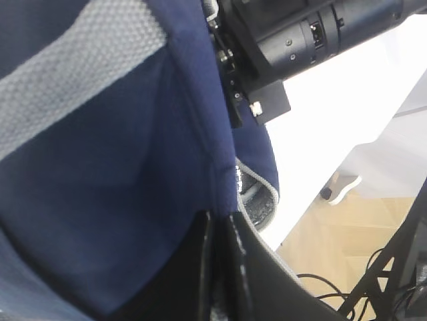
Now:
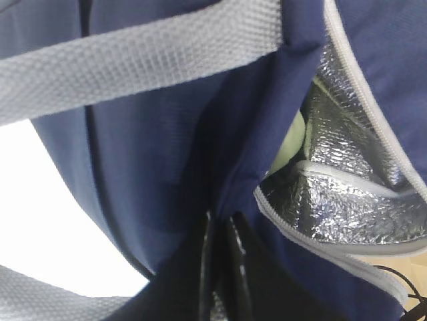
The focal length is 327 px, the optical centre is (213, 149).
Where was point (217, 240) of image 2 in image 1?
on the gripper
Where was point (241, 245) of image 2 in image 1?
on the gripper
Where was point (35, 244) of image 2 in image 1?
out of view
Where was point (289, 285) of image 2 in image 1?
on the gripper
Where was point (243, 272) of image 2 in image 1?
on the gripper
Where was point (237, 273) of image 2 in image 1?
on the gripper
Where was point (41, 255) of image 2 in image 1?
out of view
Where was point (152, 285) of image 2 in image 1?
on the gripper
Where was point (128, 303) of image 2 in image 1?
on the gripper
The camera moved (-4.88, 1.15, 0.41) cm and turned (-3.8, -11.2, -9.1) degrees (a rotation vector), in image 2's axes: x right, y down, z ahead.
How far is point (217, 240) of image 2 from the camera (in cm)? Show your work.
Match in image 1: it moves with the camera, so can't triangulate
Depth by eye ~ 10.5 cm
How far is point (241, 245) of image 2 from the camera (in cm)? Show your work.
Match in image 1: it moves with the camera, so can't triangulate
Depth by eye ~ 9.1 cm
